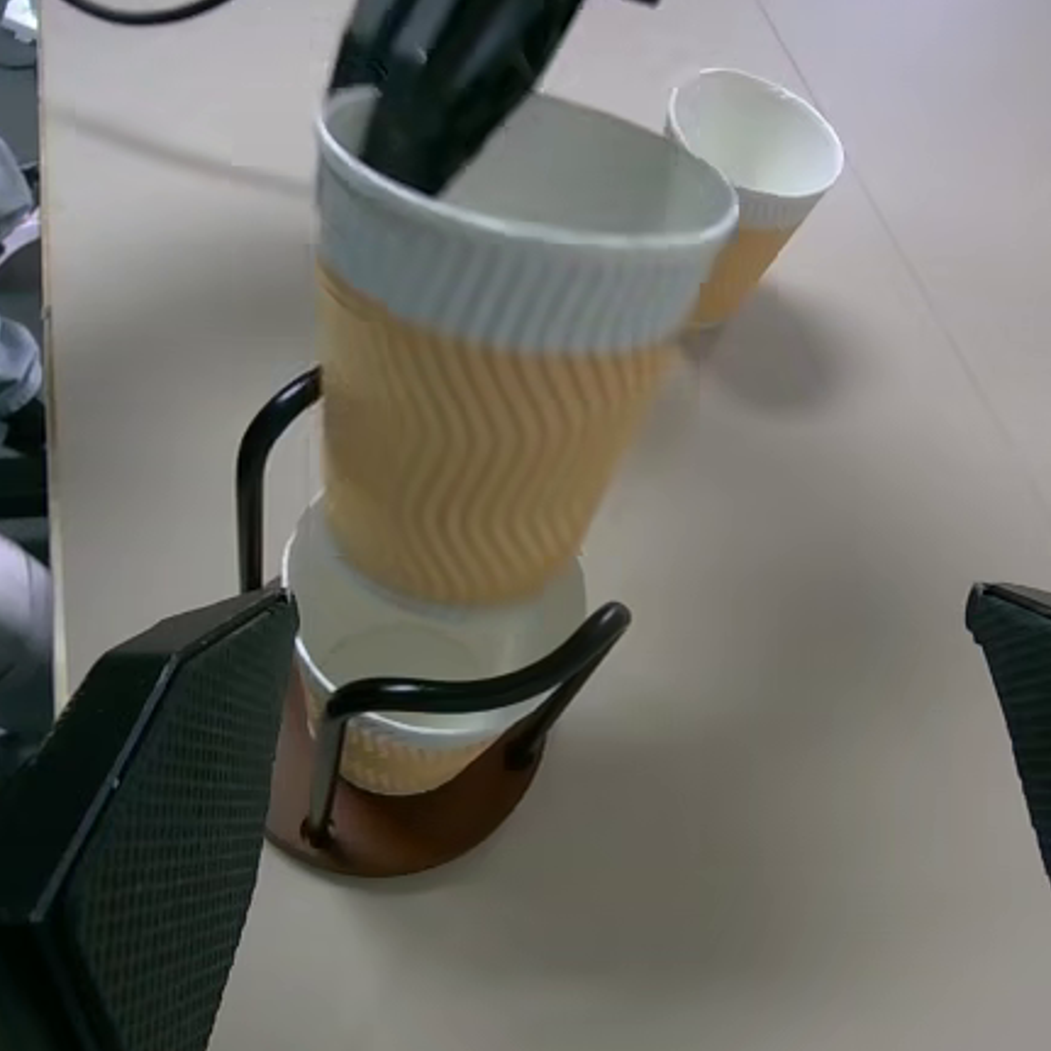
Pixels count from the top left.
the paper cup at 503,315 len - 9.4 centimetres
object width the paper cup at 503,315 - 5.7 centimetres
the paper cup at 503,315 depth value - 13.9 centimetres
